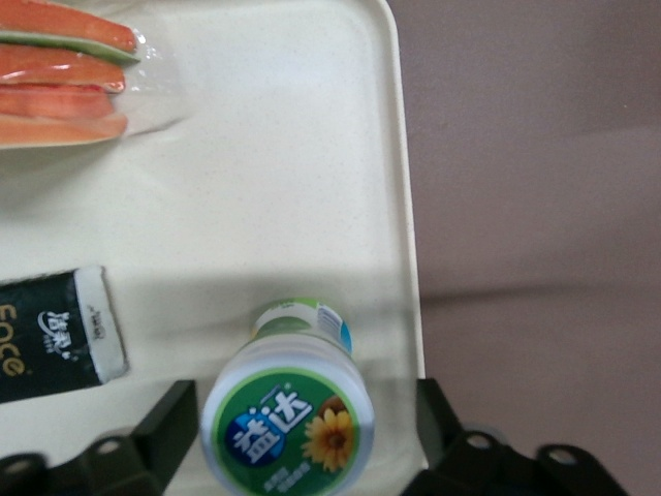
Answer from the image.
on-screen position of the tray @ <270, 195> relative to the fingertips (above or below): Above.
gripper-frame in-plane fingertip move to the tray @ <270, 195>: 23 mm left, then 73 mm up.
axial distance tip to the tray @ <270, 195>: 51 mm.
